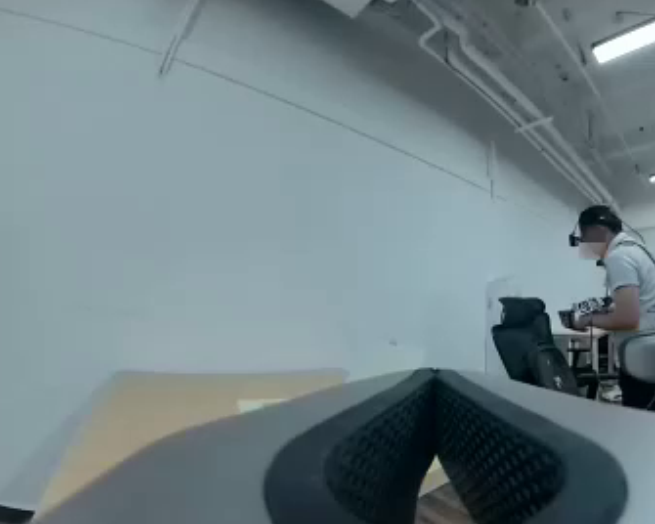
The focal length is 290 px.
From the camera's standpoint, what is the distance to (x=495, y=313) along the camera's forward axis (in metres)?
2.156

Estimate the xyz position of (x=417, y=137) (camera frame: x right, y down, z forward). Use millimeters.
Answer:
(637, -941, 2031)

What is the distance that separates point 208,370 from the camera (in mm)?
1342

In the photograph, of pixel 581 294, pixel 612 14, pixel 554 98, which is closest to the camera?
pixel 612 14

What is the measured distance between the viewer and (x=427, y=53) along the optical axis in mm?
2196

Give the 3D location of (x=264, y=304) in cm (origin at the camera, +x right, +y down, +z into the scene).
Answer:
(-30.0, 20.0, 148.5)

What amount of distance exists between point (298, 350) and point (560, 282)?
3508 mm

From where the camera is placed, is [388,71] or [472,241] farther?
[472,241]

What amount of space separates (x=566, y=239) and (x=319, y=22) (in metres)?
4.138

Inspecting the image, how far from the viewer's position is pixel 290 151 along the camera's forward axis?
1584 millimetres

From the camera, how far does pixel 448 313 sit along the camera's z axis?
203.1cm

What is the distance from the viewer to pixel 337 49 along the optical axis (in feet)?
5.794

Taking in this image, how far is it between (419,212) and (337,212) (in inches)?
25.57

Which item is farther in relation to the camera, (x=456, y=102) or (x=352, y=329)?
(x=456, y=102)

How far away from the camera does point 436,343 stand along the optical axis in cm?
195.1

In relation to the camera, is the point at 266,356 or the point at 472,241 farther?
the point at 472,241

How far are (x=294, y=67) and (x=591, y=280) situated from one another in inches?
216.46

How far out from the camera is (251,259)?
1.472m

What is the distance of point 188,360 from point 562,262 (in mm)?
4188

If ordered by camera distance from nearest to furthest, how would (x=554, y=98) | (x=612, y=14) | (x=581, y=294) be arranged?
(x=612, y=14), (x=554, y=98), (x=581, y=294)

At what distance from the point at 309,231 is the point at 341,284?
1.096ft

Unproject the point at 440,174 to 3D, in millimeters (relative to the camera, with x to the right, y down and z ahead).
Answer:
(857, -683, 2115)

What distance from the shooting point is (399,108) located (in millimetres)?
1976
